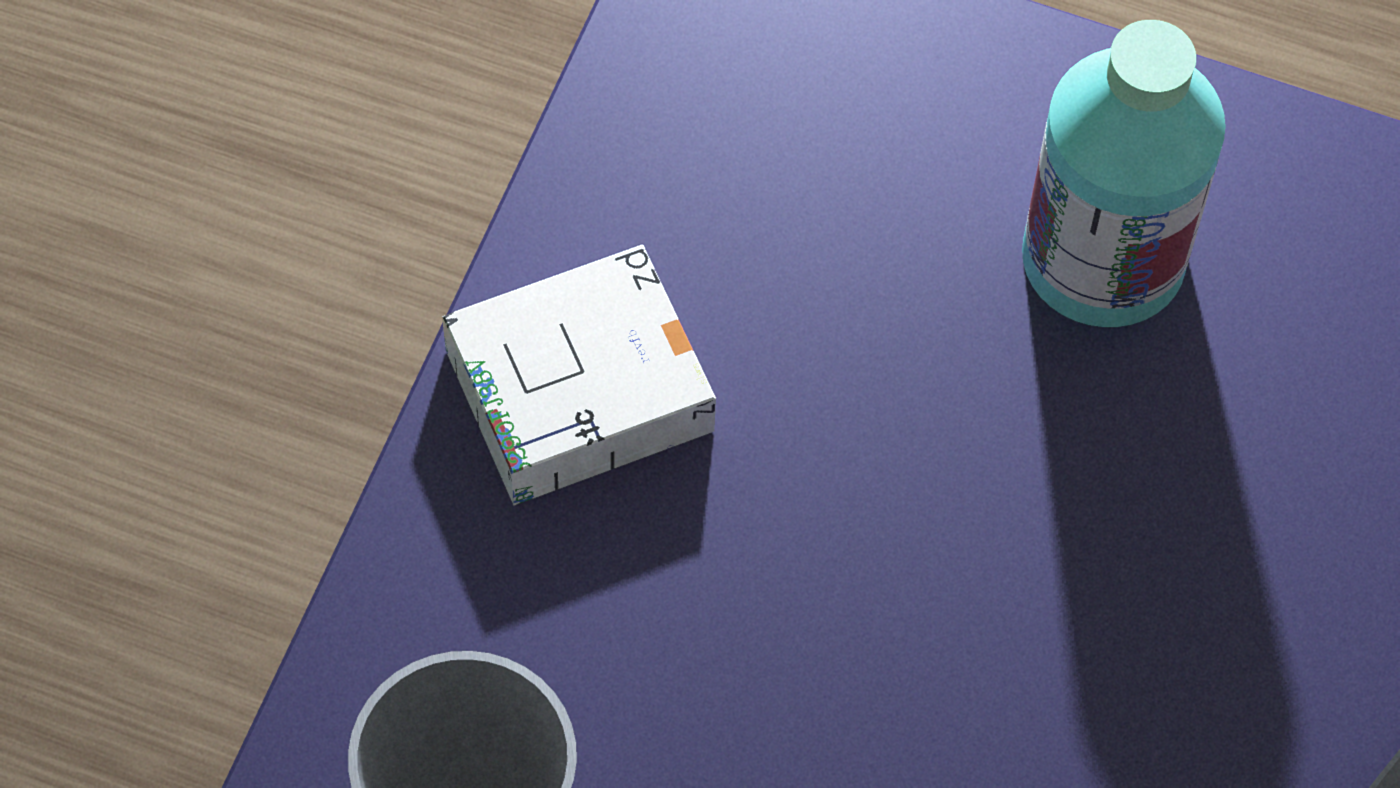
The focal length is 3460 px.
the bottle @ 1123,178 to the box @ 579,374 straight line ... 0.21 meters
further back: the point at 45,544 or the bottle @ 1123,178 ... the point at 45,544
the box @ 579,374 depth value ... 1.28 meters
